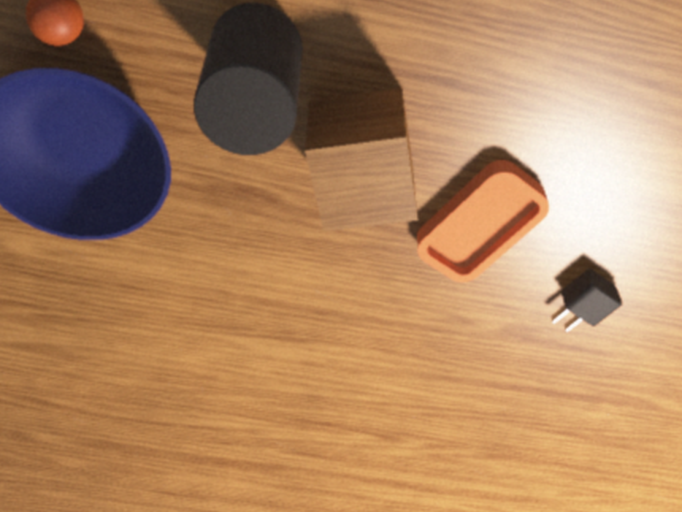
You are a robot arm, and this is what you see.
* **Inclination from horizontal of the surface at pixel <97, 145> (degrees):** 0
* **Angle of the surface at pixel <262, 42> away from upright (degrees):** 0
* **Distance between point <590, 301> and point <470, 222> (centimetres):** 9.7
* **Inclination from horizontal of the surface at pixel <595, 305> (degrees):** 0
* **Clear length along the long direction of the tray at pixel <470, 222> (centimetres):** 7.0
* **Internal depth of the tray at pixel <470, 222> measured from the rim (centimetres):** 0.8
